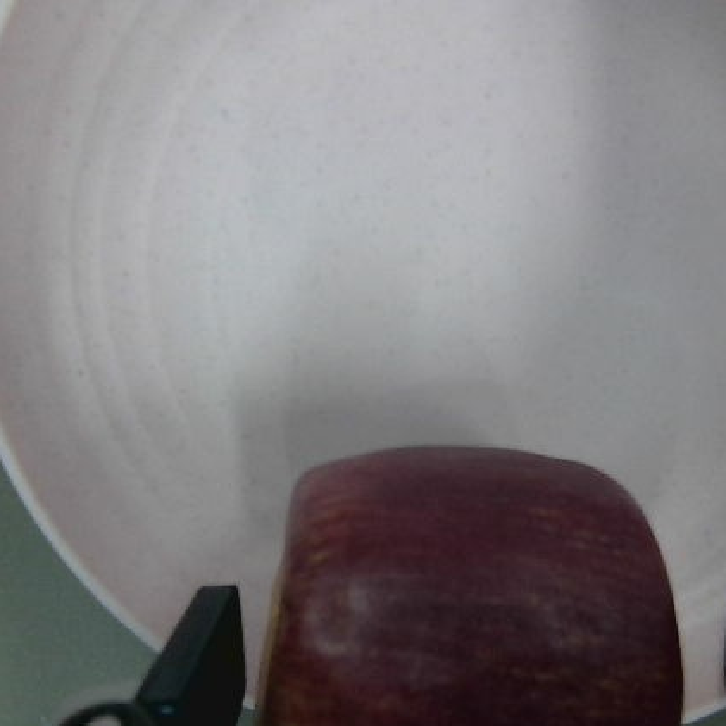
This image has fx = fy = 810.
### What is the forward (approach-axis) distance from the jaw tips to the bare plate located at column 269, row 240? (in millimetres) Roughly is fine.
17

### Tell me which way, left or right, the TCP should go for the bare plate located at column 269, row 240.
left

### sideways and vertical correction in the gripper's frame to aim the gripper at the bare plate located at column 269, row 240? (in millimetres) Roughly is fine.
left 43; up 71

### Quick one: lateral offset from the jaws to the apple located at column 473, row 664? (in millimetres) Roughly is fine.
left 4

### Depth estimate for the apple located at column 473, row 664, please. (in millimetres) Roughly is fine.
112

